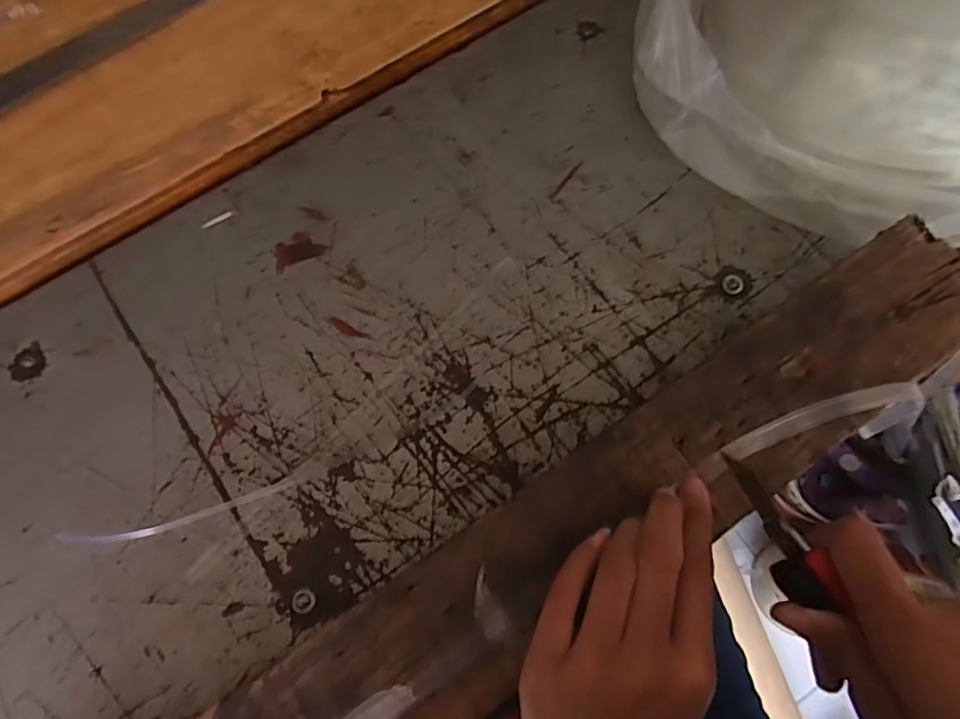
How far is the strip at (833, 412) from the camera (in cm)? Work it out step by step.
Edge pixels: (721, 450), (925, 398)
True size ≈ 10.1 cm
Apparent size = sqrt((925 - 721)^2 + (450 - 398)^2) = 211 px
Focal length ≈ 580 px
Depth = focal length * true size / apparent size = 580 * 10.1 / 211 = 27.8 cm
